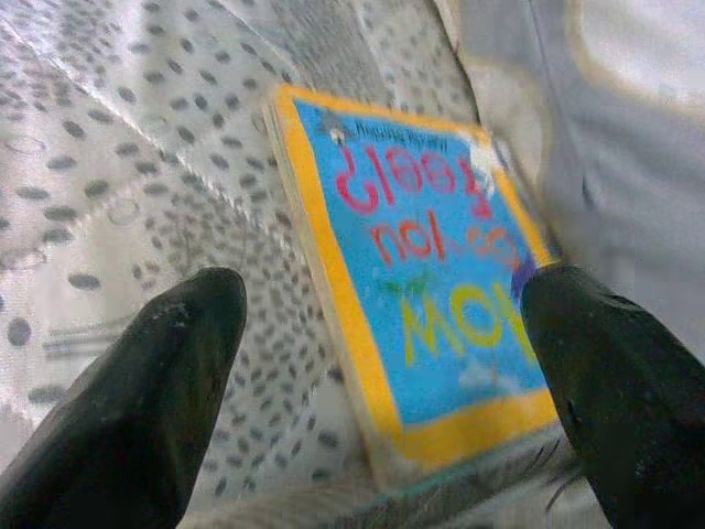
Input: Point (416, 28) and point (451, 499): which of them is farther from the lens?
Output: point (416, 28)
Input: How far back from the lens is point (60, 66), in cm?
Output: 17.6
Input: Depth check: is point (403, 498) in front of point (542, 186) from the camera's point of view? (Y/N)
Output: Y
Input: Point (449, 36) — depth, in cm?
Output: 33.3
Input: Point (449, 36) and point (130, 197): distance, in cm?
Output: 26.9
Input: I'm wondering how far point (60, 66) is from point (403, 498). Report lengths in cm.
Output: 21.1
